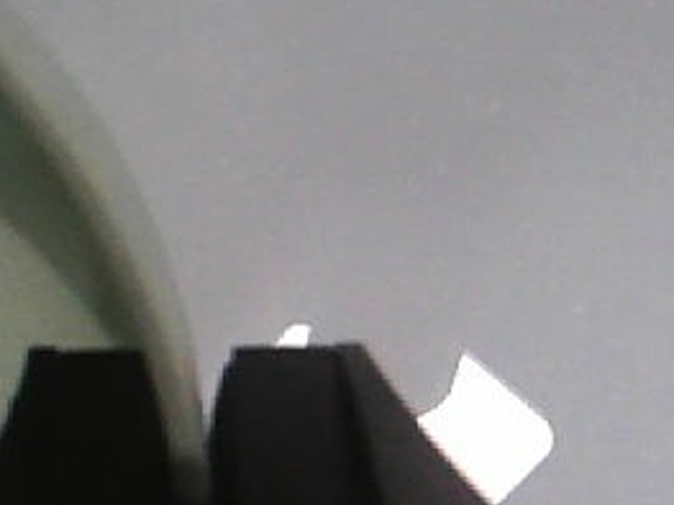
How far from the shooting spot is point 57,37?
0.156 metres

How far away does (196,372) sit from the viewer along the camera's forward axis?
16.3 centimetres

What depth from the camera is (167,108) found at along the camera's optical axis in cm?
15.9

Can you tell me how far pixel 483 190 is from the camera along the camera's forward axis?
6.40 inches

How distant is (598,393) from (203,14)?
0.069m

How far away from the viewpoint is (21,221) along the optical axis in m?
0.141

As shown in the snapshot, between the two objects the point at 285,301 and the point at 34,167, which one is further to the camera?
the point at 285,301

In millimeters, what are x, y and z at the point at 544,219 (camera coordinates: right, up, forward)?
(26, 4, 163)

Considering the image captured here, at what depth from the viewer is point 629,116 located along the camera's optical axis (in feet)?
0.524

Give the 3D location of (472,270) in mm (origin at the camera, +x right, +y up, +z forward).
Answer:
(17, -2, 165)

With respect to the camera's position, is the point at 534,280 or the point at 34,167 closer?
the point at 34,167

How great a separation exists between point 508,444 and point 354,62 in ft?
0.176

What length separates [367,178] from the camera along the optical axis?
162mm

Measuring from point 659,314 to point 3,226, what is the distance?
0.082 metres

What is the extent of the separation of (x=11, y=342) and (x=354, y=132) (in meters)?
0.050

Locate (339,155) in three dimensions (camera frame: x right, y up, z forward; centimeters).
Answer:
(0.0, 1.2, 16.1)

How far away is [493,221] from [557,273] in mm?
10

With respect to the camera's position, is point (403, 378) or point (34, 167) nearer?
point (34, 167)

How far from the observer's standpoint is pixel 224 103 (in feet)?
0.522

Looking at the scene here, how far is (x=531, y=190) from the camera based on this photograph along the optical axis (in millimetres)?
162
